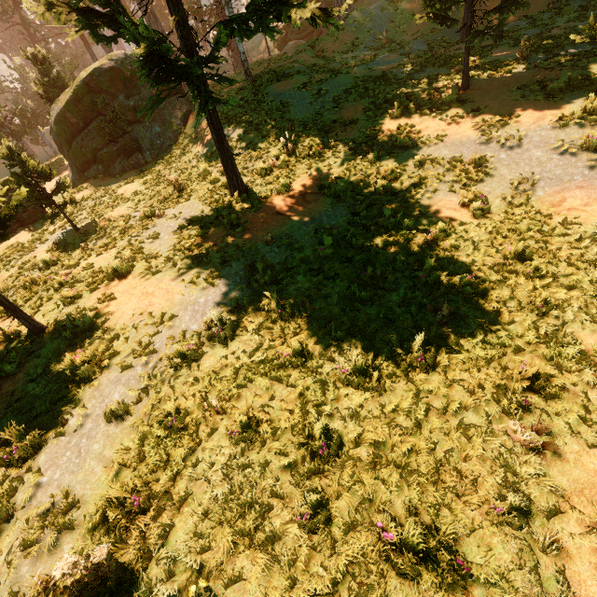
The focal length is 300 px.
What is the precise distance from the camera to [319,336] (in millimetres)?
5898

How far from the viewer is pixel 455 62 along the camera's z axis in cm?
1437

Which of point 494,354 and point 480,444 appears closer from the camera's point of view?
point 480,444

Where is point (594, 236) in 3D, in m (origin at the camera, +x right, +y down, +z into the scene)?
(6.65, -1.39, 6.71)

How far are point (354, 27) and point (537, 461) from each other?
2973 centimetres

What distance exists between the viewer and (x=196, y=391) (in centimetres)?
511

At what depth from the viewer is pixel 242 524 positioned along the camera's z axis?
3.60 meters

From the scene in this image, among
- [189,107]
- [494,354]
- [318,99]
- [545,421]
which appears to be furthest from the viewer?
[189,107]

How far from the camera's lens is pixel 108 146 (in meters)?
17.5

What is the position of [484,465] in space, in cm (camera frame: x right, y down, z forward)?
(241, 216, 387)

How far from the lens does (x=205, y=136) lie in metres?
16.1

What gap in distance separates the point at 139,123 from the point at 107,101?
1678 mm

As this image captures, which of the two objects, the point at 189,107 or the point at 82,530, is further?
the point at 189,107

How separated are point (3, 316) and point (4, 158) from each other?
6.36 meters

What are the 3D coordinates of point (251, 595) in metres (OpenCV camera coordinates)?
(-0.50, 3.13, 3.14)

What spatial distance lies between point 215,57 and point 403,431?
8.72 m

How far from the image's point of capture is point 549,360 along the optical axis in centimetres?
488

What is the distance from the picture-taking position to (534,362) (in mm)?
4910

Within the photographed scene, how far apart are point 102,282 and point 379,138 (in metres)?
11.1

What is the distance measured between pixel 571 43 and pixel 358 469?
18.1 metres

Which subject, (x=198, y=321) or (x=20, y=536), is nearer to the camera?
(x=20, y=536)

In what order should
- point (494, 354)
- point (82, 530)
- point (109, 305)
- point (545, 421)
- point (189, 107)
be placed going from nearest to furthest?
point (82, 530), point (545, 421), point (494, 354), point (109, 305), point (189, 107)

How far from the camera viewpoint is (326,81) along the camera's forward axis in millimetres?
15531
